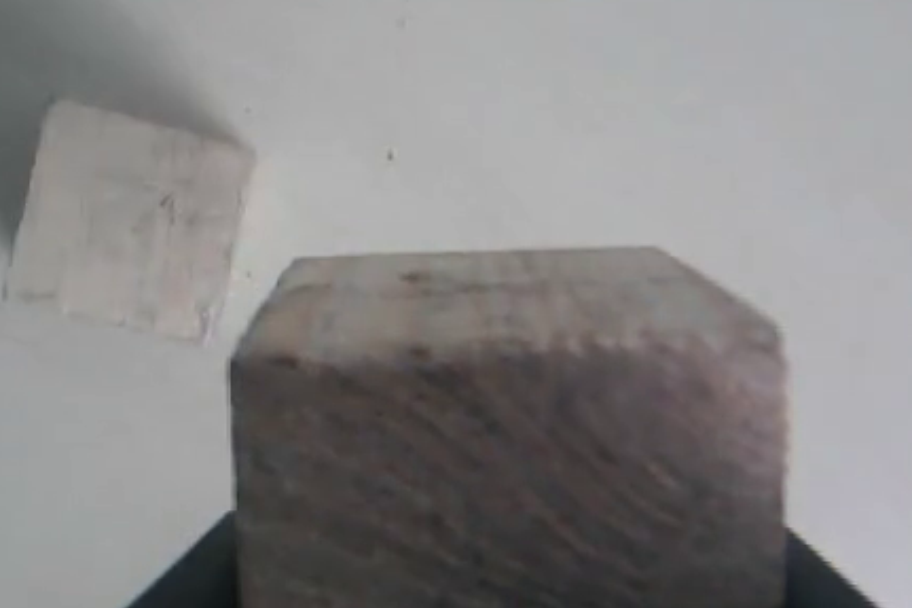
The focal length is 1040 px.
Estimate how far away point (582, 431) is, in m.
0.086
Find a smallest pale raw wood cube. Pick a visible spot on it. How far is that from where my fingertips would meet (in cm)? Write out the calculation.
Where the fingertips would meet: at (493, 578), depth: about 12.0 cm
Smallest pale raw wood cube: at (128, 234), depth: about 20.6 cm
Ahead = object depth - fingertip depth = 20.6 - 12.0 = 8.6 cm
Right of the fingertips: about -7.2 cm
Down from the fingertips: about -4.5 cm
Total distance = sqrt(ahead^2 + right^2 + down^2) = sqrt(8.6^2 + (-7.2)^2 + (-4.5)^2) = 12.1 cm
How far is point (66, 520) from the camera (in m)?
0.244
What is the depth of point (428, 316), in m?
0.096
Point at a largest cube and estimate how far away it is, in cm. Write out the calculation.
Pixel: (508, 458)
Edge pixels: (240, 556), (784, 540)
Apparent size = sqrt((784 - 240)^2 + (556 - 540)^2) = 544 px
Physical size: about 4.6 cm
Distance from the camera = focal length * physical size / apparent size = 1040 * 4.6 / 544 = 8.8 cm
